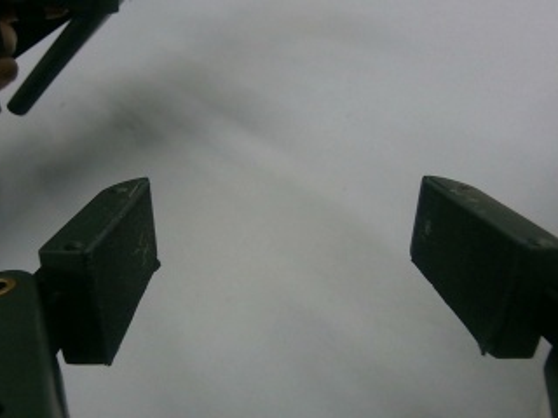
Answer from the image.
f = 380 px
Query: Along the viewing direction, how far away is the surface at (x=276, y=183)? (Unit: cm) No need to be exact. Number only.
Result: 24
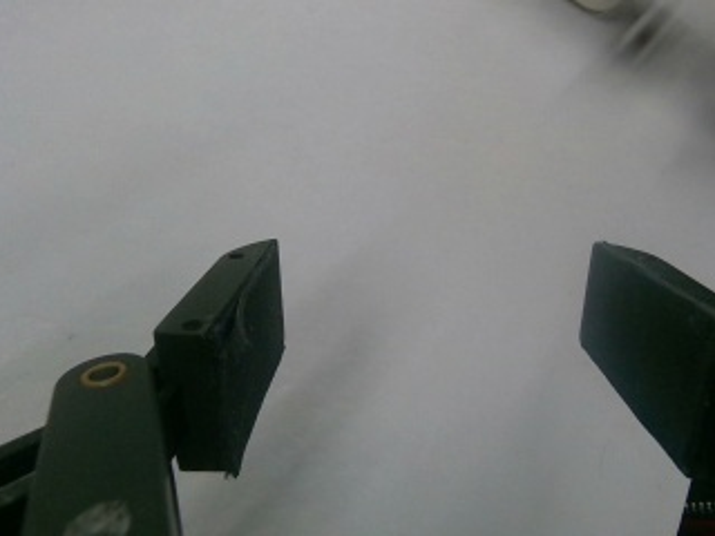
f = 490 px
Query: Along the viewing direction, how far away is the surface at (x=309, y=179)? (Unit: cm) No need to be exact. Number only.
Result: 19
